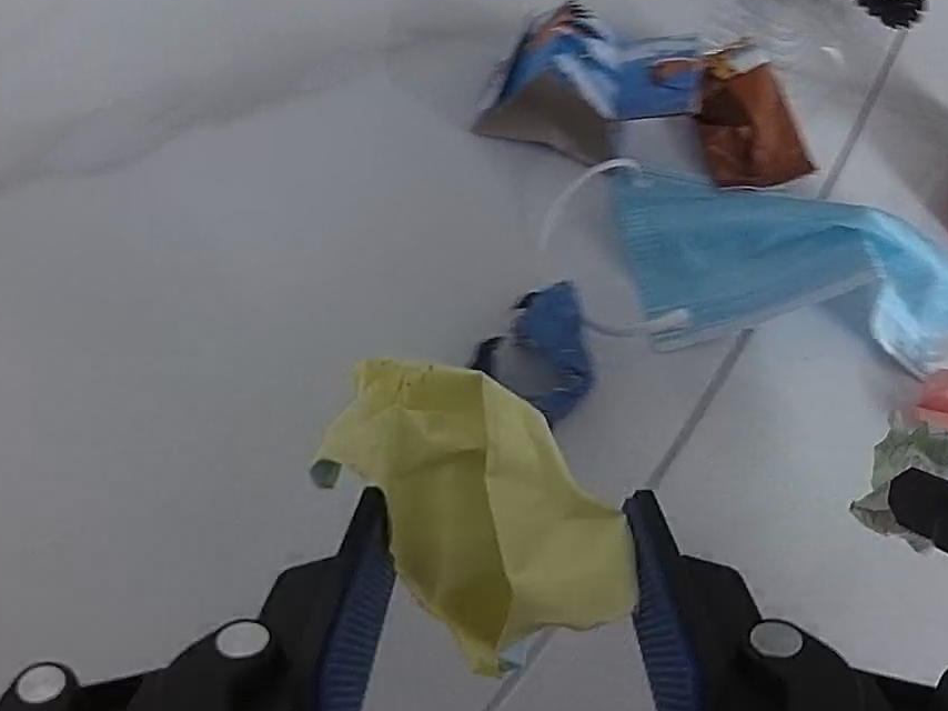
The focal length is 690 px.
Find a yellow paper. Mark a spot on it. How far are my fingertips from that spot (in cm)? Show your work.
Where the fingertips would meet: at (503, 531), depth ~ 13.1 cm
Yellow paper: at (502, 548), depth ~ 10.1 cm
Forward = object depth - fingertip depth = 10.1 - 13.1 = -3.0 cm
Right of the fingertips ~ 0.0 cm
Down from the fingertips ~ -0.5 cm
Distance = sqrt(forward**2 + right**2 + down**2) = sqrt((-3.0)**2 + 0.0**2 + (-0.5)**2) = 3.0 cm
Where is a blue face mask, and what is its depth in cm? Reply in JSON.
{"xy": [717, 262], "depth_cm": 23.2}
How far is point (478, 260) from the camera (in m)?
0.236
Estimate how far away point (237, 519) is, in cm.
19.2
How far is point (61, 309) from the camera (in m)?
0.206
